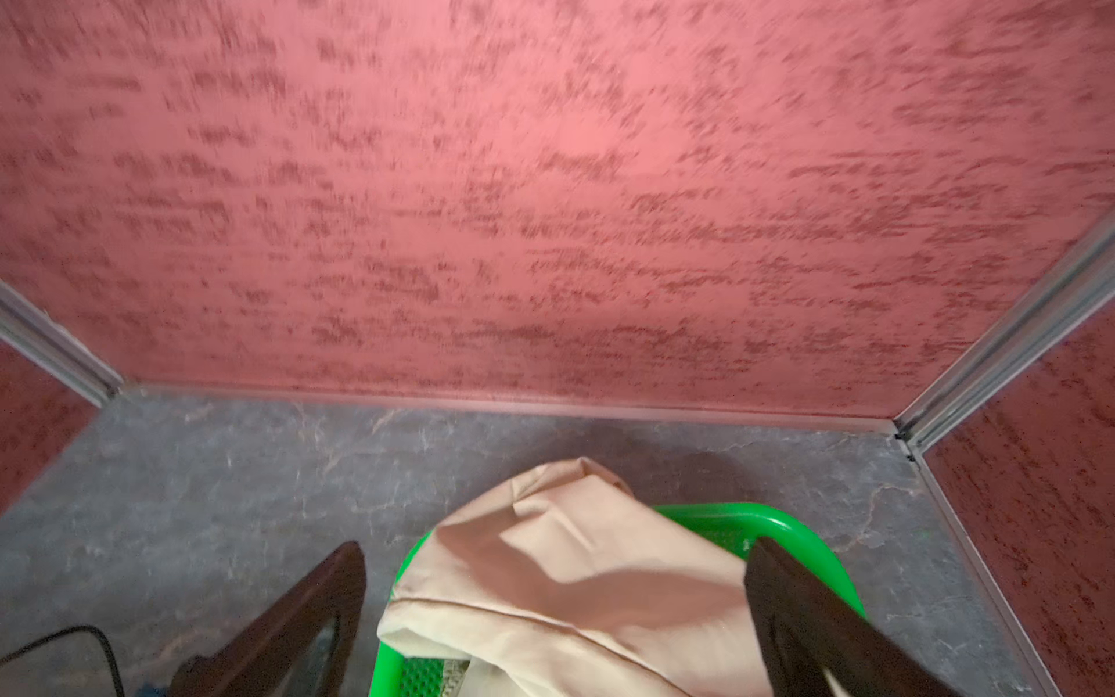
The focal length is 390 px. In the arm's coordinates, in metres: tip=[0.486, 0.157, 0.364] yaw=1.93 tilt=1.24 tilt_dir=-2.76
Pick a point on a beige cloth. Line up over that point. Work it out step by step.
Beige cloth: at (555, 584)
Spot straight below the gripper: (557, 657)
Offset right in the image: about -0.001 m
Offset up in the image: about 0.035 m
Image right, in the arm's axes = (cos(yaw), sin(yaw)) = (cos(1.93), sin(1.93)) = (-0.352, 0.936)
Image up, in the arm's axes = (-sin(yaw), cos(yaw)) = (-0.936, -0.352)
Move = offset right * image right + offset up * image up = -0.001 * (-0.352, 0.936) + 0.035 * (-0.936, -0.352) = (-0.032, -0.013) m
New position = tip + move = (0.486, 0.157) + (-0.032, -0.013) = (0.454, 0.144) m
Distance to move = sqrt((-0.032)^2 + (-0.013)^2) = 0.035 m
Lined up before moving (within 0.02 m)? 0.035 >= 0.02, so no
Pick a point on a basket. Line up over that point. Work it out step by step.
Basket: at (729, 524)
Spot straight below the gripper: (557, 657)
Offset right in the image: about 0.152 m
Offset up in the image: about 0.100 m
Image right, in the arm's axes = (cos(yaw), sin(yaw)) = (cos(1.93), sin(1.93)) = (-0.352, 0.936)
Image up, in the arm's axes = (-sin(yaw), cos(yaw)) = (-0.936, -0.352)
Move = offset right * image right + offset up * image up = 0.152 * (-0.352, 0.936) + 0.100 * (-0.936, -0.352) = (-0.147, 0.107) m
New position = tip + move = (0.486, 0.157) + (-0.147, 0.107) = (0.339, 0.264) m
Distance to move = sqrt((-0.147)^2 + 0.107^2) = 0.182 m
Lined up before moving (within 0.02 m)? 0.182 >= 0.02, so no
